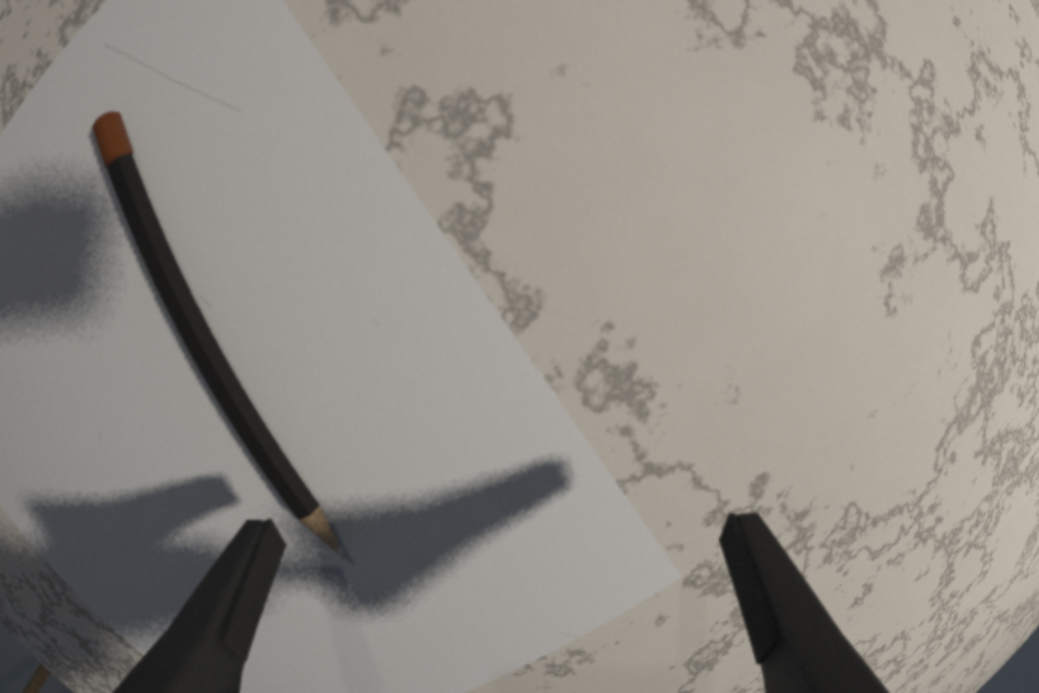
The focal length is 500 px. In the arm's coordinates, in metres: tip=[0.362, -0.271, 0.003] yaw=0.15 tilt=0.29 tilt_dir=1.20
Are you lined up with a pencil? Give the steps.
Pencil: at (200, 328)
Where the gripper would land: (483, 467)
Gap right in the picture ≈ -0.067 m
Gap up in the picture ≈ 0.046 m
Picture right, in the arm's axes = (cos(yaw), sin(yaw)) = (cos(0.15), sin(0.15)) = (0.989, 0.149)
Picture up, in the arm's axes = (-sin(yaw), cos(yaw)) = (-0.149, 0.989)
Move = gap right × picture right + gap up × picture up = -0.067 × (0.989, 0.149) + 0.046 × (-0.149, 0.989) = (-0.073, 0.036) m
Goal = tip + move = (0.362, -0.271) + (-0.073, 0.036) = (0.289, -0.235) m
Length of the move = √((-0.073)² + 0.036²) = 0.081 m
Lined up (within 0.02 m)? 0.081 ≥ 0.02, so no
